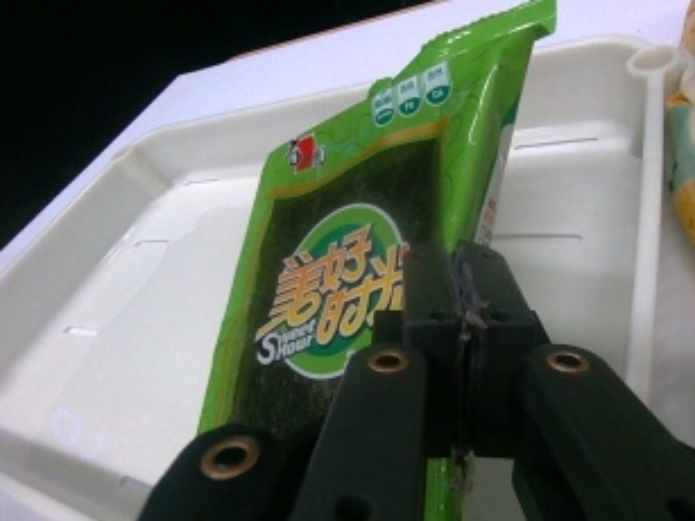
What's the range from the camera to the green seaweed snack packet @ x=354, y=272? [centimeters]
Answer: Maybe 12.5 centimeters.
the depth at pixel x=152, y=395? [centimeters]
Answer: Somewhere near 22.2 centimeters.
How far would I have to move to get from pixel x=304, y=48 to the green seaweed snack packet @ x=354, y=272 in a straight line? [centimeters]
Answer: Somewhere around 36.6 centimeters.
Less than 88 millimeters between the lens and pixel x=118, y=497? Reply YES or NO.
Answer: NO
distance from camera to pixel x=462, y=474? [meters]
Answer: 0.080 meters from the camera.
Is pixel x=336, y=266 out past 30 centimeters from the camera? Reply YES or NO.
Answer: NO
